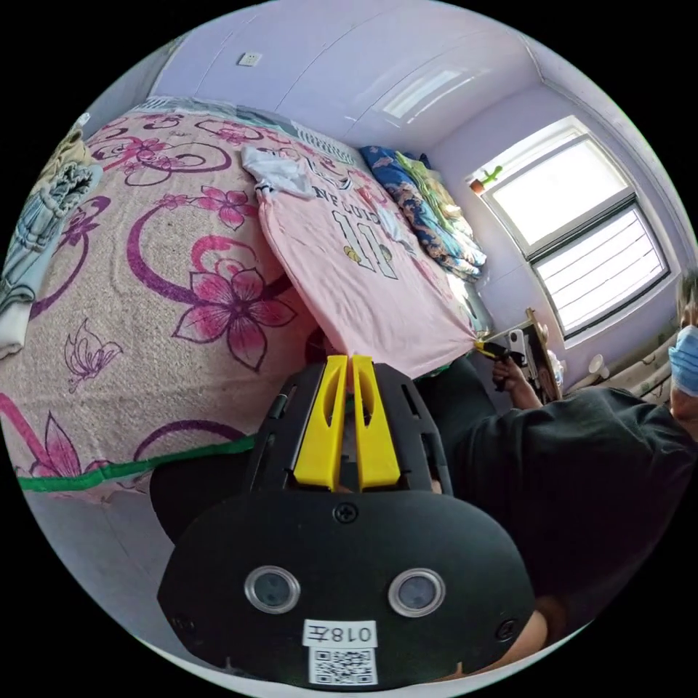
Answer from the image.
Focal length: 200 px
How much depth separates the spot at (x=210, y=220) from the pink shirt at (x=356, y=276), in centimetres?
Approximately 16.5 cm
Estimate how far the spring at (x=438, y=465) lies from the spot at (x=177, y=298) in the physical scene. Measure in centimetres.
I can't see the spring here.
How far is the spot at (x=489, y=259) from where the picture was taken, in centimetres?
Approximately 115.7 cm
